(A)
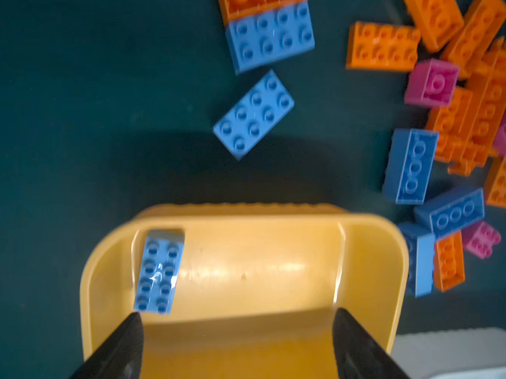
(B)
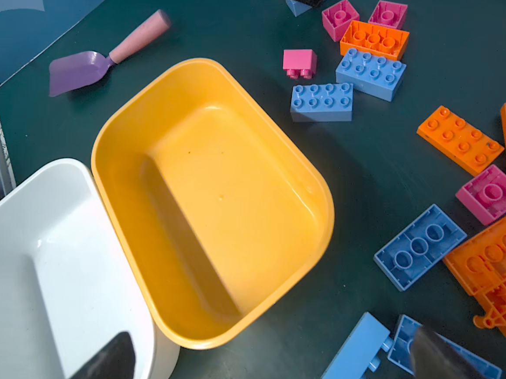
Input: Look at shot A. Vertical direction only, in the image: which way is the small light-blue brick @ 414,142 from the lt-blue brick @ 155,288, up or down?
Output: up
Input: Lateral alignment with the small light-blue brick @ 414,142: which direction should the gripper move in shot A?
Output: right
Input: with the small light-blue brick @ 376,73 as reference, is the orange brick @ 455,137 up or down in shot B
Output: down
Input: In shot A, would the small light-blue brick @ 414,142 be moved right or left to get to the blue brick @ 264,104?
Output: left
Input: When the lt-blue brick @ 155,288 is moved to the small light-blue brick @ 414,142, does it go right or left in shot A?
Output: right
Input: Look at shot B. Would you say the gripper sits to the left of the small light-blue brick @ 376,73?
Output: yes
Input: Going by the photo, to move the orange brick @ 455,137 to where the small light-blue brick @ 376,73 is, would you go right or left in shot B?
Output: left
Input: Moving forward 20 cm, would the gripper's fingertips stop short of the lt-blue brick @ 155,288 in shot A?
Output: no
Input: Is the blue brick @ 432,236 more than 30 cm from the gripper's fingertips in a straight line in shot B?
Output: no
